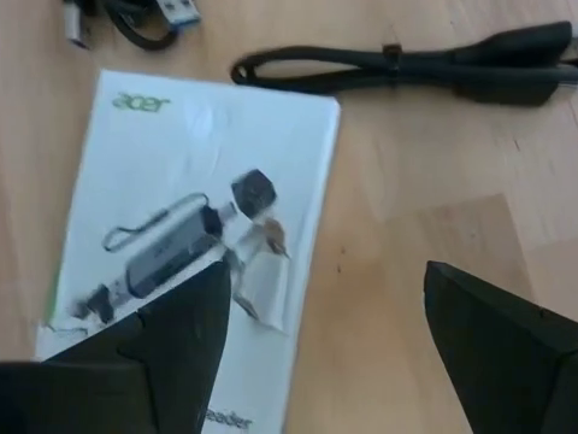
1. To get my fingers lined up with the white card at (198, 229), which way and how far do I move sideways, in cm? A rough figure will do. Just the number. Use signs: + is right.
-4
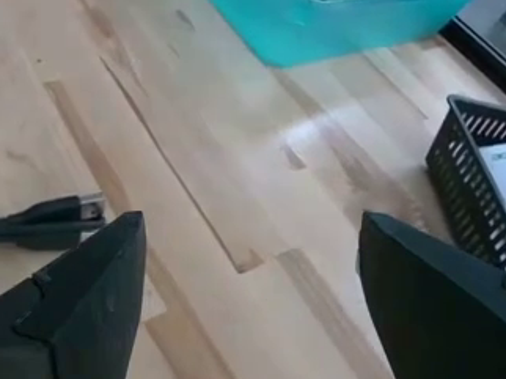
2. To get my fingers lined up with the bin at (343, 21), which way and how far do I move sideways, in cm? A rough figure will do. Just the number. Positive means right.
9
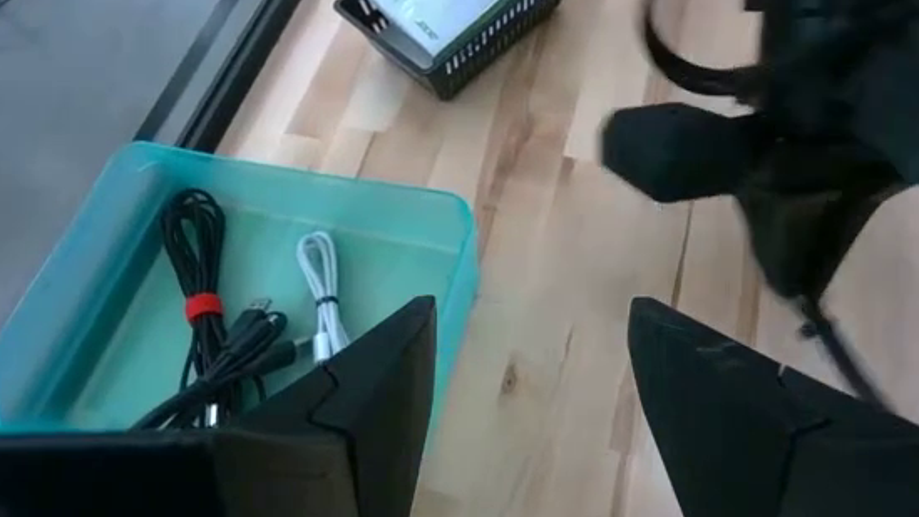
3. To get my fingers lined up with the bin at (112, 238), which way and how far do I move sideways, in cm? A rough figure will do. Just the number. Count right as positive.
-26
